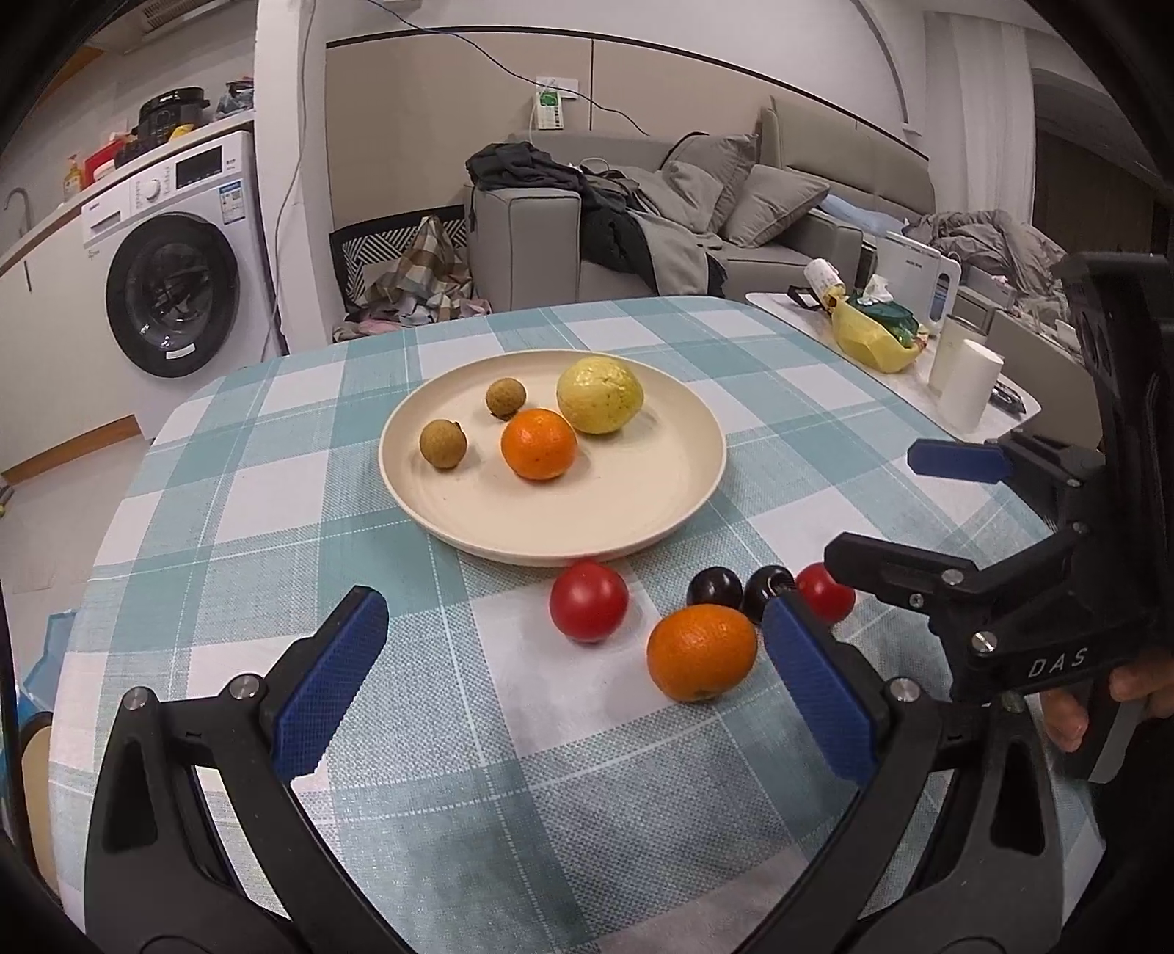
Advising a photographer using on-camera flash on two matching objects: which risks being overexposed, the small red tomato seen at [588, 594] or the yellow-green fruit seen at [601, 395]? the small red tomato
If a horizontal line sweeps down the photo from its top edge, which would it touch first, the small red tomato seen at [588, 594] or the yellow-green fruit seen at [601, 395]? the yellow-green fruit
If a horizontal line swept down the image from its top edge, which would it touch first, the small red tomato seen at [588, 594] or the yellow-green fruit seen at [601, 395]? the yellow-green fruit
